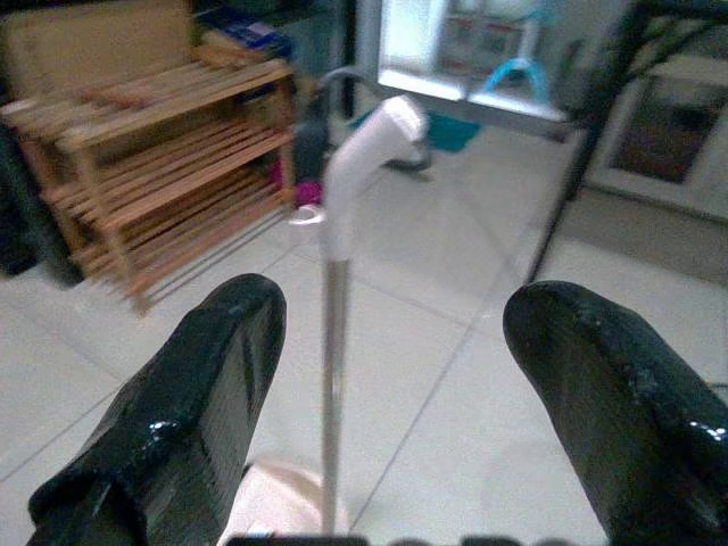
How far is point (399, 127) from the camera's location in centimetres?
22.9

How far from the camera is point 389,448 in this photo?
84.1 centimetres

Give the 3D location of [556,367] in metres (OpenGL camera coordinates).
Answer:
(0.036, -0.018, -0.086)

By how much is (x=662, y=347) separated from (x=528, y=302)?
0.099ft

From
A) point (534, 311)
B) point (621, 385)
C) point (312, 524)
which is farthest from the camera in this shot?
point (312, 524)

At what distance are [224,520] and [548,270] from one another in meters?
1.240

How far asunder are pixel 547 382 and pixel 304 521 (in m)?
0.765

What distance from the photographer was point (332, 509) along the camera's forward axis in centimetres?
52.3

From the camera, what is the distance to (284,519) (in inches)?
29.23

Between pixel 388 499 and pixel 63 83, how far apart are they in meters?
1.058

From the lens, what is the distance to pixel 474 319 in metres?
1.065

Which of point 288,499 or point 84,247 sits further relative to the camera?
point 84,247

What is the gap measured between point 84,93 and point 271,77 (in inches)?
15.48

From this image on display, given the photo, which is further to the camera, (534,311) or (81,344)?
(81,344)

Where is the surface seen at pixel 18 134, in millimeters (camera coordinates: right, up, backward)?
(-695, 275, -929)

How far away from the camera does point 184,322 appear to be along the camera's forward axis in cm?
7.9

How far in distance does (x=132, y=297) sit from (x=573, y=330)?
1100mm

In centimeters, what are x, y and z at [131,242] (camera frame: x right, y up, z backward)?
(-57.7, 7.0, -114.3)

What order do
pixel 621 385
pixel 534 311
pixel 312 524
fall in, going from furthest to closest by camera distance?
pixel 312 524 → pixel 534 311 → pixel 621 385

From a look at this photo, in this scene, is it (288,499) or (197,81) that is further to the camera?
(197,81)

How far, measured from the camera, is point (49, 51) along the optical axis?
944 millimetres

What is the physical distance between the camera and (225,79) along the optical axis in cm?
103.6

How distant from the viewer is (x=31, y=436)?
85.5 centimetres
